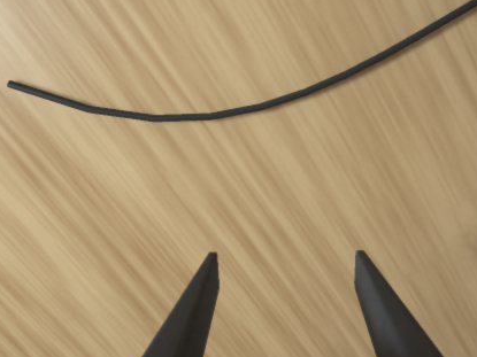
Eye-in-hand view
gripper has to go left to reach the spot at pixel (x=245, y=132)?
yes
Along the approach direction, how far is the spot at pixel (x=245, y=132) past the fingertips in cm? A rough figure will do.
8
